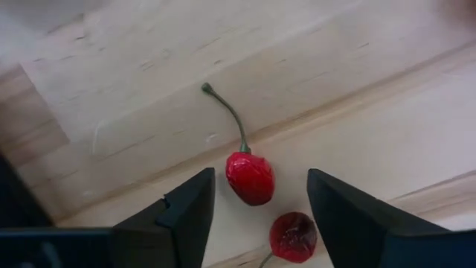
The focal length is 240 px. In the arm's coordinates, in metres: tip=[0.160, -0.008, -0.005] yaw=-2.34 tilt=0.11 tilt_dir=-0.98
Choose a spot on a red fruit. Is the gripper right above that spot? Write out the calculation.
Red fruit: pixel (293, 233)
Going straight down, the gripper lands at: (262, 178)
Gap right in the image ~ 0.013 m
Gap up in the image ~ -0.022 m
Image right, in the arm's axes = (cos(yaw), sin(yaw)) = (cos(-2.34), sin(-2.34)) = (-0.696, -0.718)
Image up, in the arm's axes = (-sin(yaw), cos(yaw)) = (0.718, -0.696)
Move = gap right * image right + gap up * image up = 0.013 * (-0.696, -0.718) + (-0.022) * (0.718, -0.696) = (-0.025, 0.006) m
Target = tip + move = (0.160, -0.008) + (-0.025, 0.006) = (0.135, -0.002) m
Length of the move = sqrt((-0.025)**2 + 0.006**2) = 0.026 m
Lined up (within 0.02 m)? 0.026 >= 0.02, so no
